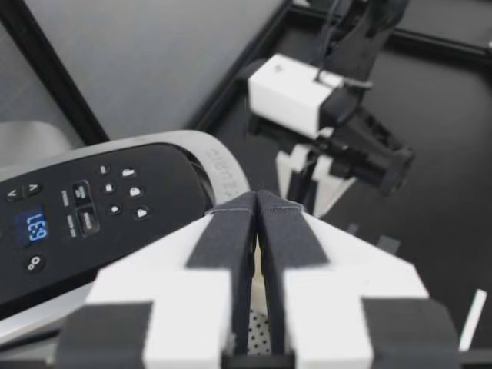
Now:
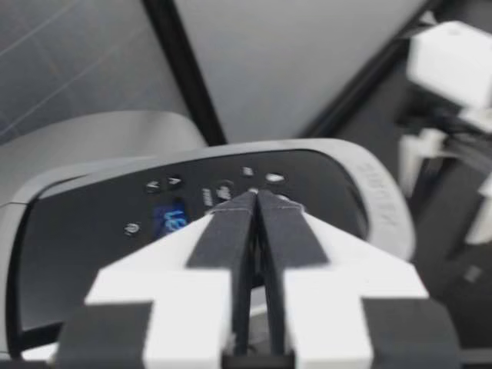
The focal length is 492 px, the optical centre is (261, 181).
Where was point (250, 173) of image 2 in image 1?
[105, 171]
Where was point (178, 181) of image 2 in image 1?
[36, 186]
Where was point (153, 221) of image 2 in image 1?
[14, 229]
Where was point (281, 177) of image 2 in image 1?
[134, 172]
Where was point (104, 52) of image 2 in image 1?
out of view
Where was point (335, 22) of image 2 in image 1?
[208, 12]
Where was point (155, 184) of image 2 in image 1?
[14, 193]
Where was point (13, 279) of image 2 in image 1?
out of view
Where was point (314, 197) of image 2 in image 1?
[163, 185]
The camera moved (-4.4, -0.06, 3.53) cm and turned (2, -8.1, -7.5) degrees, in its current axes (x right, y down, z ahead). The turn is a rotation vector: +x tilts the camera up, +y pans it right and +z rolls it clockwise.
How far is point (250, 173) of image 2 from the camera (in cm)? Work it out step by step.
Same point in image 1: (105, 171)
Lens distortion: small
Without the rotation = (105, 171) rotated by (-2, 8.1, 7.5) degrees = (180, 173)
Parallax in x = 180 - 250 = -70 px
Pixels from centre = 180 - 261 = -81 px
Depth = (focal length * move right - pixels from centre * move ahead) / parallax = (492 * (-4.4) - (-81) * 3.53) / (-70) = (-2164.8 - (-285.93)) / (-70) = -1878.87 / (-70) = 26.8 cm
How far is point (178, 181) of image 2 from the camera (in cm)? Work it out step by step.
Same point in image 1: (36, 186)
Lens distortion: small
Without the rotation = (36, 186) rotated by (-2, 8.1, 7.5) degrees = (115, 179)
Parallax in x = 115 - 178 = -63 px
Pixels from centre = 115 - 261 = -146 px
Depth = (focal length * move right - pixels from centre * move ahead) / parallax = (492 * (-4.4) - (-146) * 3.53) / (-63) = (-2164.8 - (-515.38)) / (-63) = -1649.42 / (-63) = 26.2 cm
